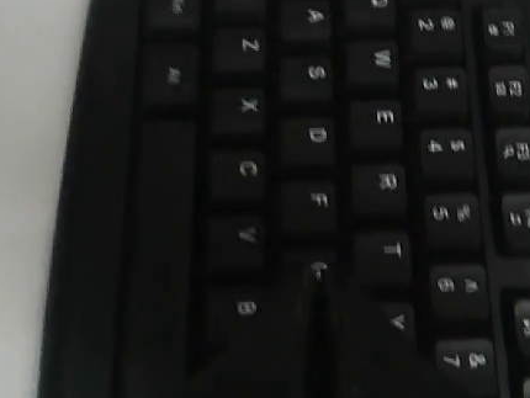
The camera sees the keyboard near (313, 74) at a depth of 0.170 metres.
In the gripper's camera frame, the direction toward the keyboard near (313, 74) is up.
